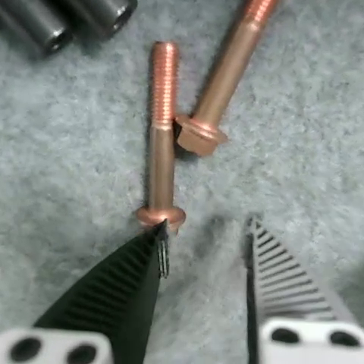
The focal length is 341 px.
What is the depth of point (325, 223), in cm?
14.8
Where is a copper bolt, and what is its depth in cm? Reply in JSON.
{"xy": [161, 145], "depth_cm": 12.6}
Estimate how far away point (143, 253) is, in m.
0.113
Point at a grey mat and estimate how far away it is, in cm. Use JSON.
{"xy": [340, 136], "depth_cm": 13.3}
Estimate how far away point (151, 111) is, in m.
0.131
